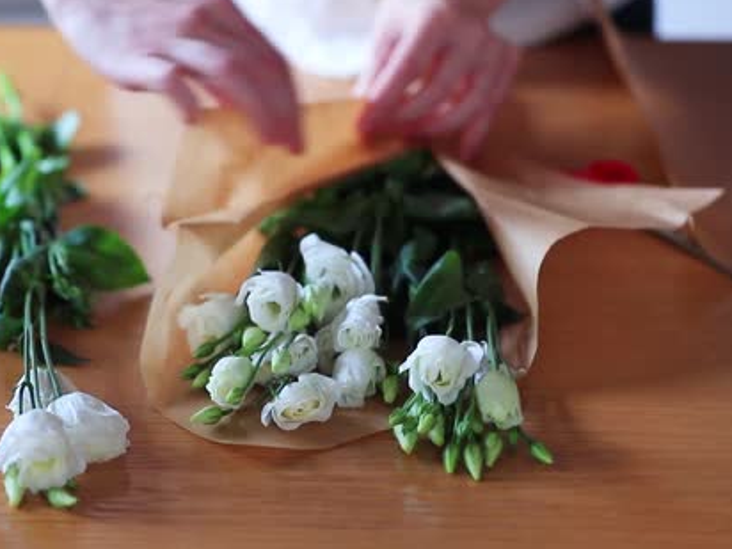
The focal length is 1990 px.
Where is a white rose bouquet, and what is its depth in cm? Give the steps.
Position in the image: (366, 304)
Edge pixels: (185, 308), (512, 322)
Size in the image = √((512 − 185)² + (322 − 308)²) = 327 px
Physical size ≈ 19.5 cm
Depth = focal length × physical size ÷ size in the image = 1990 × 19.5 ÷ 327 = 118.7 cm
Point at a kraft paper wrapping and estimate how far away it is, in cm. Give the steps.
Position in the image: (334, 150)
Edge pixels: (159, 283), (718, 192)
Size in the image = √((718 − 159)² + (283 − 192)²) = 566 px
Physical size ≈ 37.7 cm
Depth = focal length × physical size ÷ size in the image = 1990 × 37.7 ÷ 566 = 132.5 cm
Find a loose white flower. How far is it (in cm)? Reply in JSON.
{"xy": [36, 452], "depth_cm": 107.8}
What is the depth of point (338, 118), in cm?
141.5
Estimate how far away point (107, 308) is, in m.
1.274
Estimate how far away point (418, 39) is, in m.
1.380
